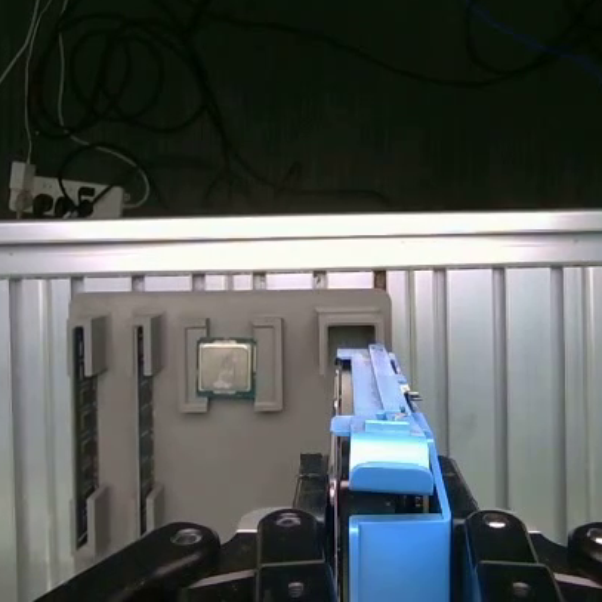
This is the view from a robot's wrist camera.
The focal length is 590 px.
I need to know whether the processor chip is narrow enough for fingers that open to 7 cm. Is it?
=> yes
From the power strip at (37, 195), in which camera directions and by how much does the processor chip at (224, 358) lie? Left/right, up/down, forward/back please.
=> right 55.8 cm; down 18.6 cm; back 82.5 cm
